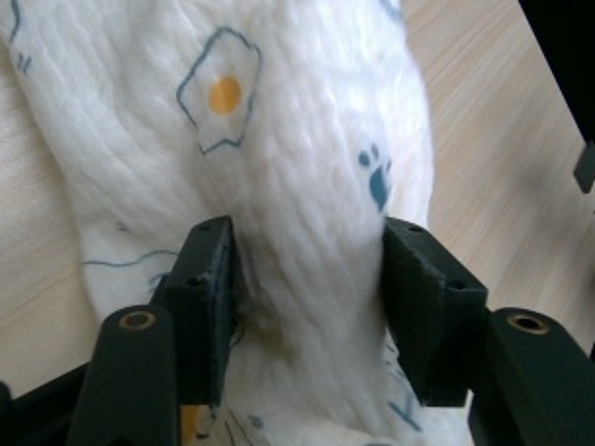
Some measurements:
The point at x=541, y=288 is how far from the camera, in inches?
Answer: 11.1 in
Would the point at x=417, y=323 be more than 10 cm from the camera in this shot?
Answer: no
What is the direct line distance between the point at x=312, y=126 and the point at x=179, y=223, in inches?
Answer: 1.7 in
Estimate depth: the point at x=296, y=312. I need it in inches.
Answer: 3.6 in
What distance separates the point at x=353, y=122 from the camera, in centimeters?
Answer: 9.3 cm
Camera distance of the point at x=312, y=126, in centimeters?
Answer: 9.1 cm
